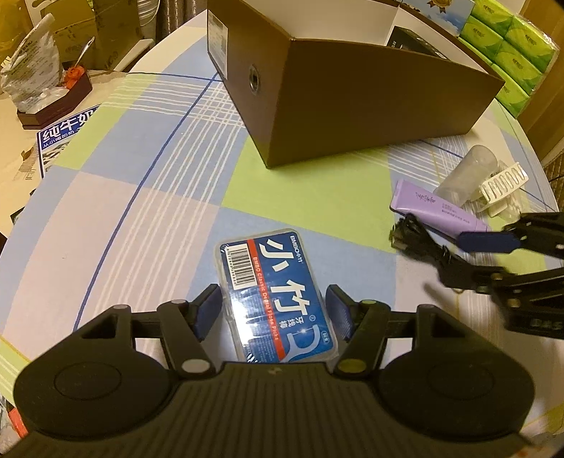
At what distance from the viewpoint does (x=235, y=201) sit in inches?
8.09

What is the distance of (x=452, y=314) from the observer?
7.34 inches

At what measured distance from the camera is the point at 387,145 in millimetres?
272

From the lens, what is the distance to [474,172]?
0.193 metres

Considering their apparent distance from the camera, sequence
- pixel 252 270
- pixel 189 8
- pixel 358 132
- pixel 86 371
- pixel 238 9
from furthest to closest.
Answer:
1. pixel 189 8
2. pixel 358 132
3. pixel 238 9
4. pixel 252 270
5. pixel 86 371

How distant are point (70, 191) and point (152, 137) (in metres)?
0.095

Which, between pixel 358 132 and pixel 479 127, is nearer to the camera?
pixel 358 132

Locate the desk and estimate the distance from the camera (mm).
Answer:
(146, 198), 193 mm

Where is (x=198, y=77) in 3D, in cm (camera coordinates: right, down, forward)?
(-10.2, -18.7, 27.9)

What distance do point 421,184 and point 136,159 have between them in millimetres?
283

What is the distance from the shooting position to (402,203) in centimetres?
22.7

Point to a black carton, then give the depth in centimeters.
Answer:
(411, 40), 29.9 centimeters

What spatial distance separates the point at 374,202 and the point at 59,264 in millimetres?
271

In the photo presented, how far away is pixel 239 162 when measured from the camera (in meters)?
0.225

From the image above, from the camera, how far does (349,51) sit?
14.0cm

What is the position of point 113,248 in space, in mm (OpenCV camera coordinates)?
(-124, 15, 169)

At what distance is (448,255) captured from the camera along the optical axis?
0.611ft

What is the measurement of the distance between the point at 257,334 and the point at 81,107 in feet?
2.927

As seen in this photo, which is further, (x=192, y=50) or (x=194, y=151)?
(x=192, y=50)
